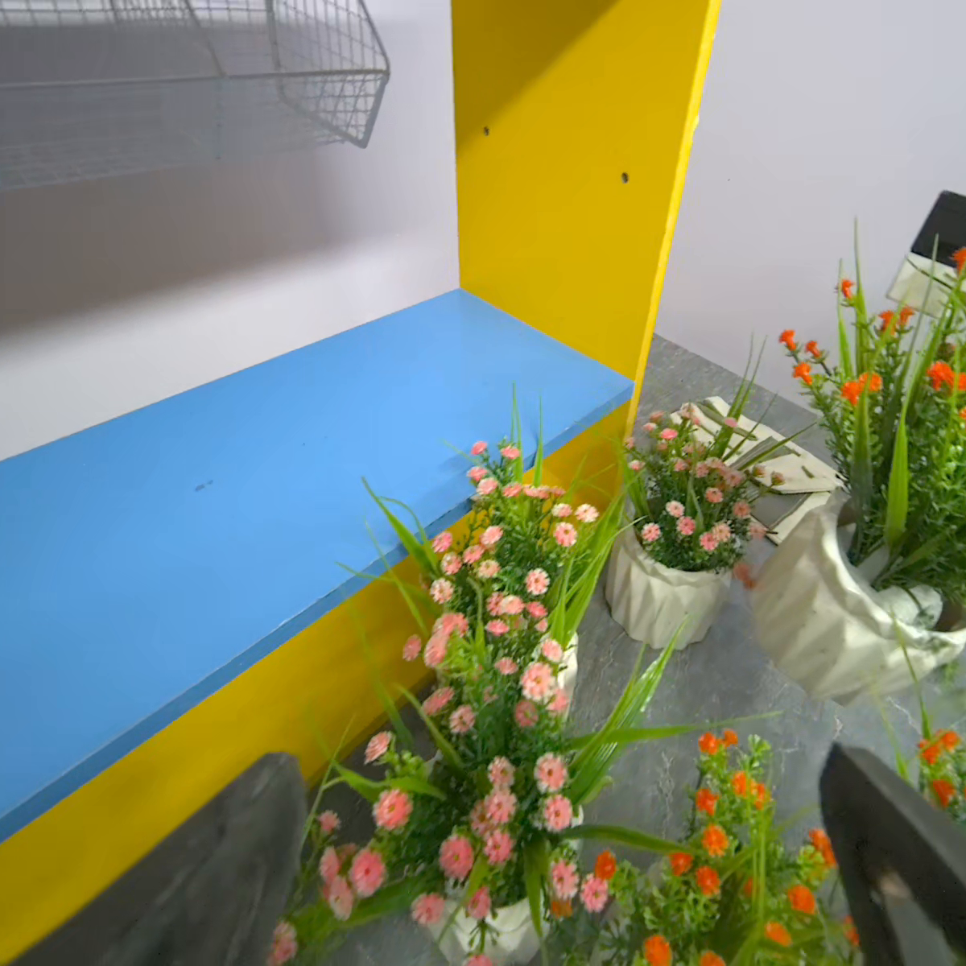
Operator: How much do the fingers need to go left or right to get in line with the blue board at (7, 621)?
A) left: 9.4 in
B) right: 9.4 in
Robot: A)
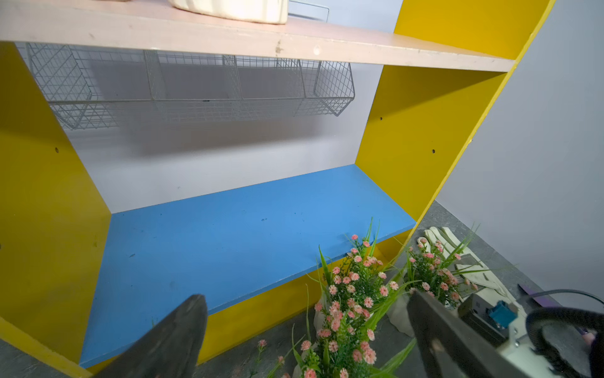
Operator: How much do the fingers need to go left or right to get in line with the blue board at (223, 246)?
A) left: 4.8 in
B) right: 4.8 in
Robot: A)
